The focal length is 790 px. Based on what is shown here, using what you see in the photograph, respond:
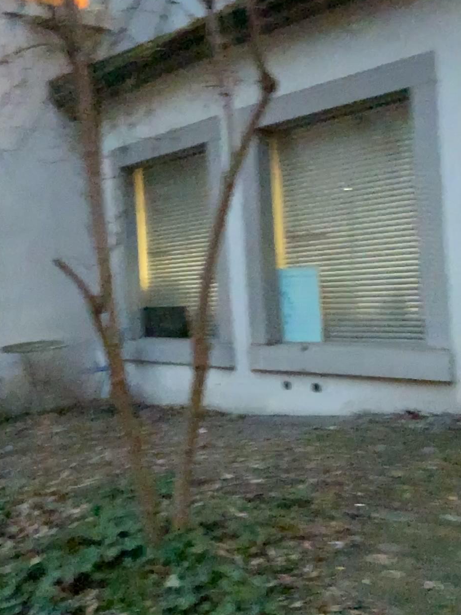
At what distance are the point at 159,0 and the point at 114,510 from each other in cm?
207

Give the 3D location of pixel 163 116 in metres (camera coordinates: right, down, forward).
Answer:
(-0.31, -0.88, 3.61)

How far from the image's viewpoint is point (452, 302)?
4.91 m

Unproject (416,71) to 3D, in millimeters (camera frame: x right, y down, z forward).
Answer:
(1129, -1436, 4807)

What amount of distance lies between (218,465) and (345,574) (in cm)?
148

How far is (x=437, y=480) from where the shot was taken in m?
3.82

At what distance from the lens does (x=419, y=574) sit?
285 centimetres

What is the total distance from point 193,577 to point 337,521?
851 mm

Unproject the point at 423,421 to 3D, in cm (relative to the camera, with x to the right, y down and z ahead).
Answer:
(119, 70, 497)

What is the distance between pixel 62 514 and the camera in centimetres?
334

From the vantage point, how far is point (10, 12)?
332 centimetres

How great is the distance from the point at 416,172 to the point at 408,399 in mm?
1429

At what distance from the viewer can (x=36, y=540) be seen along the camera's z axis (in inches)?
118

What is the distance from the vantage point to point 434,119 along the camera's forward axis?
15.7 ft

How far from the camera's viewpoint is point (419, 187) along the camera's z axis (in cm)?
495

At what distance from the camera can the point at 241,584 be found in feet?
9.02
